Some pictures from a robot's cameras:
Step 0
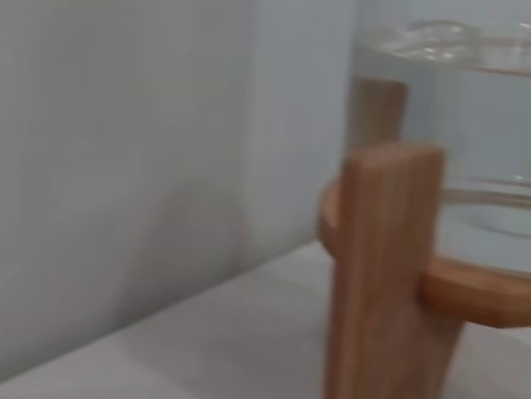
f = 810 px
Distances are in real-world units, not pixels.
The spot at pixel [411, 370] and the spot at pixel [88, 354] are 0.185 metres apart.
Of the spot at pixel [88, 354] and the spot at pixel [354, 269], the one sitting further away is the spot at pixel [88, 354].
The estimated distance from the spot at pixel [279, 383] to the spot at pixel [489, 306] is 0.154 metres.
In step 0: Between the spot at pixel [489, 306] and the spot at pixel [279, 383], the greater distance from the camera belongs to the spot at pixel [279, 383].
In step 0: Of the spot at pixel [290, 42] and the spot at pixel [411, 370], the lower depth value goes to the spot at pixel [411, 370].
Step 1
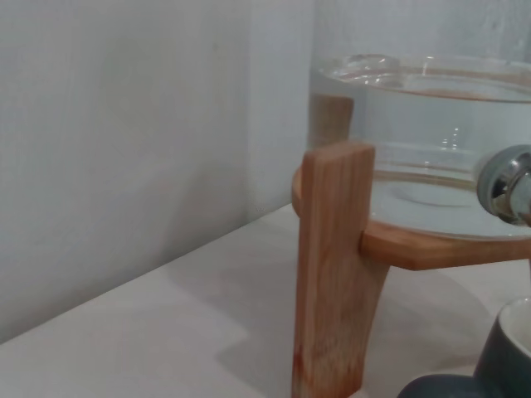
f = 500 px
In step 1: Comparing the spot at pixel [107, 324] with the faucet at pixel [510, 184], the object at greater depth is the spot at pixel [107, 324].
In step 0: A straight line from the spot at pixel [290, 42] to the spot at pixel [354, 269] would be 0.261 metres long.
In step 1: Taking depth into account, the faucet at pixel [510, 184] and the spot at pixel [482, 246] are 0.032 metres apart.
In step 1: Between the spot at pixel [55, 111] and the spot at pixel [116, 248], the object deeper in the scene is the spot at pixel [116, 248].
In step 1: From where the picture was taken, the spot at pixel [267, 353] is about 0.309 metres away.
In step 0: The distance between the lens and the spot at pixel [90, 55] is 0.370 metres.
